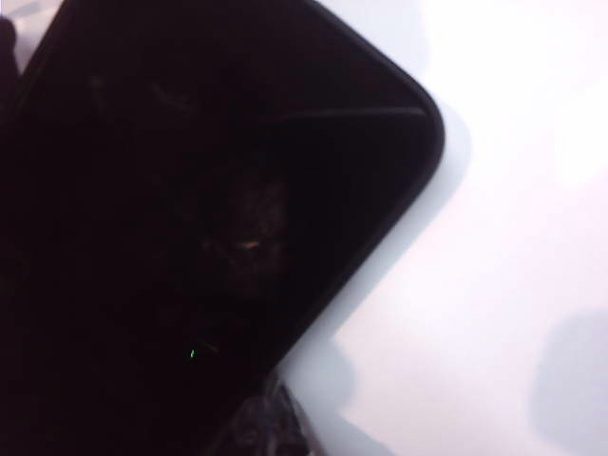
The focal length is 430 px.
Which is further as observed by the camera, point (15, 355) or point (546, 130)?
point (15, 355)

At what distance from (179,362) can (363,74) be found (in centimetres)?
8.3

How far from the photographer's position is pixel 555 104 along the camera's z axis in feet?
0.285

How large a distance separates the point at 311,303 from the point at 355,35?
0.063 metres

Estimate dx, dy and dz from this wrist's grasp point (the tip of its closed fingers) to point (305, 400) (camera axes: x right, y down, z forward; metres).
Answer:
(0.008, 0.006, 0.011)

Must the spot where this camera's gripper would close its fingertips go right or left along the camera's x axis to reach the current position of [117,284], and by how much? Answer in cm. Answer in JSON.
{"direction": "left", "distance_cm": 4.0}

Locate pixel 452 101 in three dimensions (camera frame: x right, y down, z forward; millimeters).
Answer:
(31, -27, 95)

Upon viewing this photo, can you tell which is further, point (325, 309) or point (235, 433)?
point (325, 309)

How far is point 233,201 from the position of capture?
105mm

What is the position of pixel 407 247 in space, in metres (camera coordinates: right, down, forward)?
(0.022, 0.005, 0.098)

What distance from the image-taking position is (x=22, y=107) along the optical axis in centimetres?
11.3

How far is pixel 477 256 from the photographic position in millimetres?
92

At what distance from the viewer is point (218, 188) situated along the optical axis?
106 millimetres

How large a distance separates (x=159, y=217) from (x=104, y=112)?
1.16 inches

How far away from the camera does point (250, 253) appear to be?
0.105 meters

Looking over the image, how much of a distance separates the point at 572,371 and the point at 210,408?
0.082m

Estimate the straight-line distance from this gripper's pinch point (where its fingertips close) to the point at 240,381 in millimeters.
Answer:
16

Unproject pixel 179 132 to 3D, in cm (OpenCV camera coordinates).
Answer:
(-3.2, -2.3, 10.6)

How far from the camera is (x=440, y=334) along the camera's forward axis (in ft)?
0.310

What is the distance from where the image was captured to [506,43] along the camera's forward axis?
9.1 centimetres

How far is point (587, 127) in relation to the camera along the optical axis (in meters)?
0.085

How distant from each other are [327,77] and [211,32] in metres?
0.031

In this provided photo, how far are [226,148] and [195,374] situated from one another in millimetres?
57

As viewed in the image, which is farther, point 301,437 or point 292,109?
point 292,109
